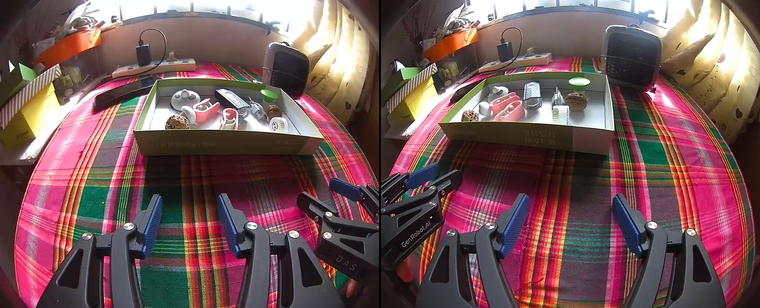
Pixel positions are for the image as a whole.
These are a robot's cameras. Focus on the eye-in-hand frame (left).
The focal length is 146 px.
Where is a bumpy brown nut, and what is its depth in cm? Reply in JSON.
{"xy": [177, 122], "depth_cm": 15.1}
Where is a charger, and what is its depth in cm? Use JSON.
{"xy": [144, 55], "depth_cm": 33.0}
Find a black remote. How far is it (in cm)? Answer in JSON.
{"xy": [231, 99], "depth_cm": 19.5}
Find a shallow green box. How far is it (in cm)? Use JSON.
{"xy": [225, 144], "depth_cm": 14.3}
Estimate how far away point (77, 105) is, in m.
0.27
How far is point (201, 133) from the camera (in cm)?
13.2
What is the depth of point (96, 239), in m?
0.06
